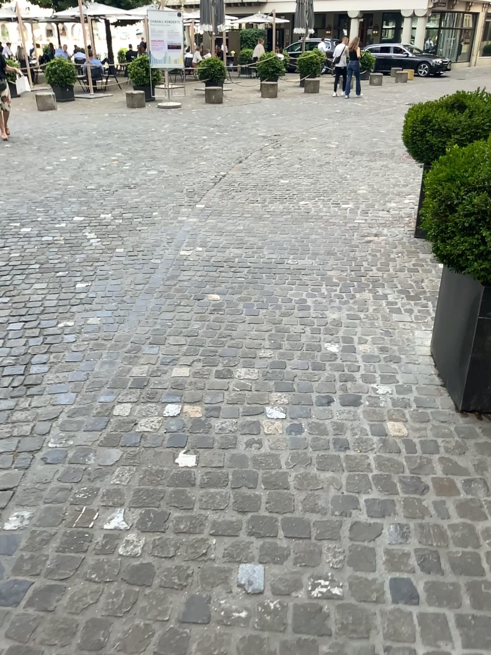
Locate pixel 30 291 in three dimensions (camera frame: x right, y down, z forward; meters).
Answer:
(-1.49, -0.20, 3.78)

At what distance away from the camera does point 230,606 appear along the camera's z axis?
154 centimetres

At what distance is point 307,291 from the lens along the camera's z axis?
12.1ft

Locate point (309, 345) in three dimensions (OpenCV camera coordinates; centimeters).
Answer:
(36, 14, 299)

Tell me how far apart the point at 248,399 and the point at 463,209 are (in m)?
1.22

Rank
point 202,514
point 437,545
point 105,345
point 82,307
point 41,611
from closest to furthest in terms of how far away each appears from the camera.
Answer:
1. point 41,611
2. point 437,545
3. point 202,514
4. point 105,345
5. point 82,307

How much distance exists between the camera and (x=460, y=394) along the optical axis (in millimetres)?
2406

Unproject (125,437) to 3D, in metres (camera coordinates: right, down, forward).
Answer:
(-0.50, 0.49, 2.27)

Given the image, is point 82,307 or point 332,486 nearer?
point 332,486

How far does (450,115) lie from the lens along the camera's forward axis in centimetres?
426

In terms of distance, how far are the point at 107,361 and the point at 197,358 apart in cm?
47

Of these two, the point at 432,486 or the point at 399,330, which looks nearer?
the point at 432,486

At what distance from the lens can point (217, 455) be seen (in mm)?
2160

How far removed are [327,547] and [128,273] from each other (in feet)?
9.14

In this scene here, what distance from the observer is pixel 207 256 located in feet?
14.3

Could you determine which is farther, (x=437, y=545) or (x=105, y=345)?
(x=105, y=345)

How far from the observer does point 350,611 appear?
1523 millimetres

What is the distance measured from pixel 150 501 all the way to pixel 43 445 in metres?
0.60

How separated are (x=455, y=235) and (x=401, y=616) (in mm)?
1350

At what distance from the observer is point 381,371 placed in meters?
2.72

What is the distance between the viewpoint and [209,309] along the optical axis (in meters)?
3.44

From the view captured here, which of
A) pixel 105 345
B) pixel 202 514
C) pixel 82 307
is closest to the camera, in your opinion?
pixel 202 514

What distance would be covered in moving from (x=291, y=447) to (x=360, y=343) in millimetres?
993
